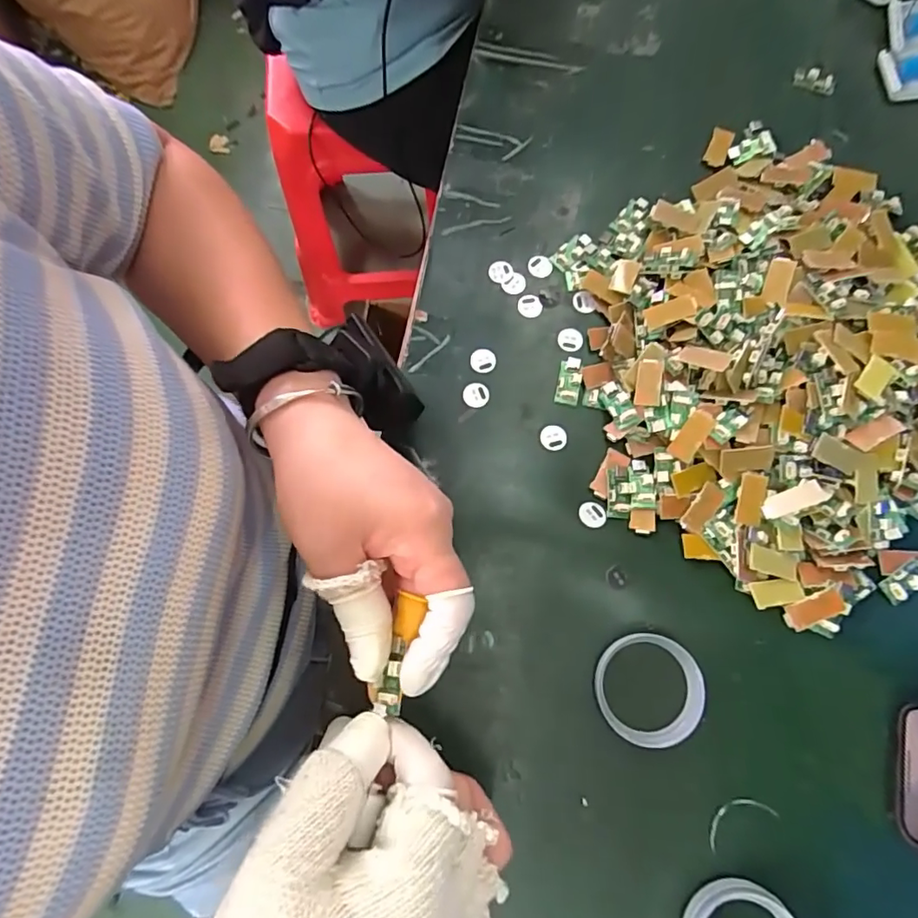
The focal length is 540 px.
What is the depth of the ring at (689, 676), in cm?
30.3
